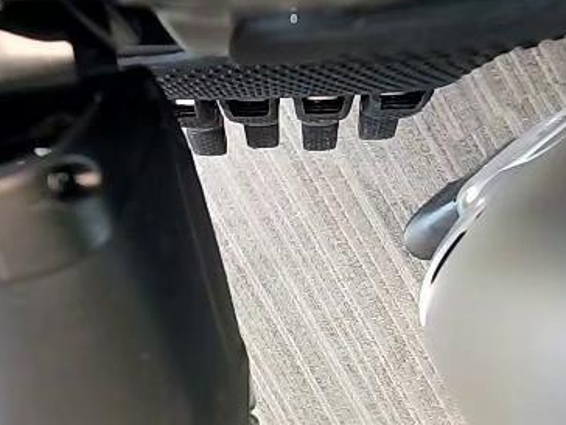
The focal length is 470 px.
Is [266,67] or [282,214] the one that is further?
[282,214]

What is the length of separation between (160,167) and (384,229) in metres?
0.594

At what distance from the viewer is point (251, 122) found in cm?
12.2

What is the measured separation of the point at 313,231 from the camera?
656 mm

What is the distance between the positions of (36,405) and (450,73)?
0.249 feet

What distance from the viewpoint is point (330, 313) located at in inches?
26.11

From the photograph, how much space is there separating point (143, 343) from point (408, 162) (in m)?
0.595

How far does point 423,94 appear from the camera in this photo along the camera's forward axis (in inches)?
4.43

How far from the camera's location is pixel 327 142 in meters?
0.143

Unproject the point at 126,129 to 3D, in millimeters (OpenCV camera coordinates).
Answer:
(-17, -9, 52)

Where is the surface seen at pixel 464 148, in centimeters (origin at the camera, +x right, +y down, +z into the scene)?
(22.8, -8.0, 59.5)

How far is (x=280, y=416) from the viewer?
0.704 meters

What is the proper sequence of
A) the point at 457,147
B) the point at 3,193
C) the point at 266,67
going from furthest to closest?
the point at 457,147
the point at 266,67
the point at 3,193

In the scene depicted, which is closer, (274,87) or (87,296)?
(87,296)

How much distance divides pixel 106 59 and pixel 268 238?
2.042ft

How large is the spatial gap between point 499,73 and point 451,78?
56.7cm

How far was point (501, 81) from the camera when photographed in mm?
578

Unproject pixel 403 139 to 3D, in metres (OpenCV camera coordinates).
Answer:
(0.156, -0.094, 0.613)

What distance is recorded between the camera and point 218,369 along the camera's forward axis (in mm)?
63

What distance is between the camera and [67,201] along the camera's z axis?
0.145 feet

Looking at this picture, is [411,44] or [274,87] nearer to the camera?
[411,44]

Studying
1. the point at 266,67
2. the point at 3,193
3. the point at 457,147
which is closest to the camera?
the point at 3,193

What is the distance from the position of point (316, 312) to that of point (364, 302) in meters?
0.071
